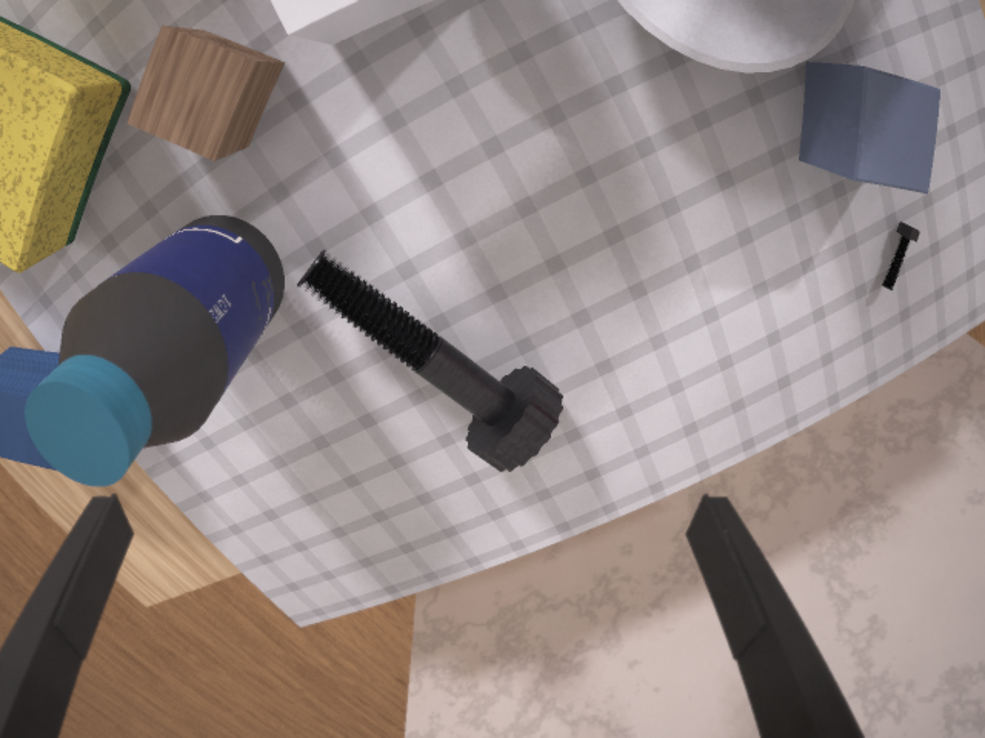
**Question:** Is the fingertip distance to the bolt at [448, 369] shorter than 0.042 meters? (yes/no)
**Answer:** No.

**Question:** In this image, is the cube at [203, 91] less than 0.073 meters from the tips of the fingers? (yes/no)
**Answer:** No.

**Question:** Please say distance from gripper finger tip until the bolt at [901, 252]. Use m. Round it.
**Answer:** 0.23 meters.

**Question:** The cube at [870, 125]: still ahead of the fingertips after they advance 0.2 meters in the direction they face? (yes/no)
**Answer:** No.

